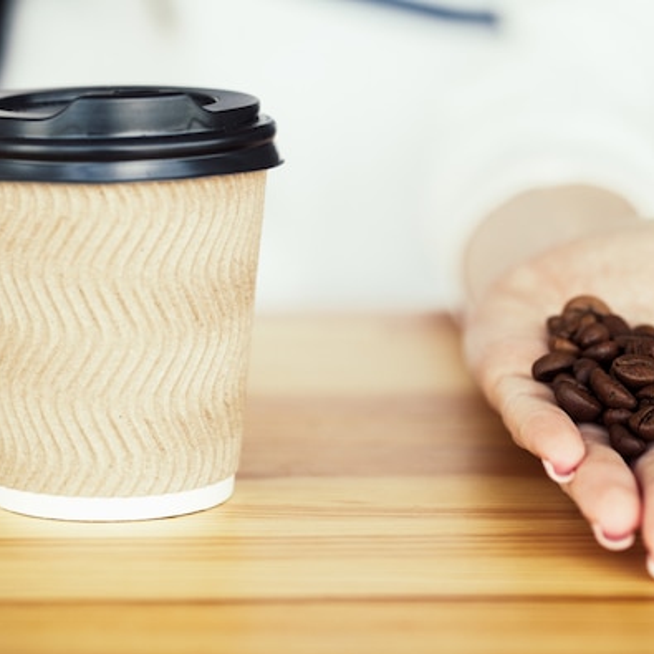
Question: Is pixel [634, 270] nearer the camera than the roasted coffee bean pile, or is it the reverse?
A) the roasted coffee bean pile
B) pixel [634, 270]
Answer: A

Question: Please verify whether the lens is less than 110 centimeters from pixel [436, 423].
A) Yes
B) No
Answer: A

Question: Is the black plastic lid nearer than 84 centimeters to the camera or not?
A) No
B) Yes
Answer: B

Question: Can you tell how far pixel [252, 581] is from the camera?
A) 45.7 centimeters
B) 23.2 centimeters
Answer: A

